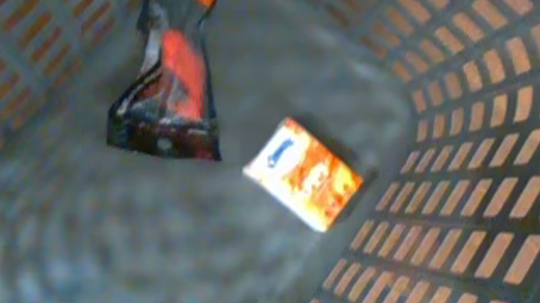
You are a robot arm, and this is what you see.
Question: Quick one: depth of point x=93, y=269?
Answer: Looks like 39 centimeters.

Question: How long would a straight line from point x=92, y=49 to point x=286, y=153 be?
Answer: The distance is about 15 centimeters.

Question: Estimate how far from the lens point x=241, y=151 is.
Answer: Maybe 42 centimeters.

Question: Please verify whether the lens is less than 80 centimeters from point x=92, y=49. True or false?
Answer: true

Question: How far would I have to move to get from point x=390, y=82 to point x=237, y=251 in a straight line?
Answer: The distance is about 18 centimeters.

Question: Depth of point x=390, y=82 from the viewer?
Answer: 44 centimeters from the camera.

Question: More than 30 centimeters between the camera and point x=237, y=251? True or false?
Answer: true

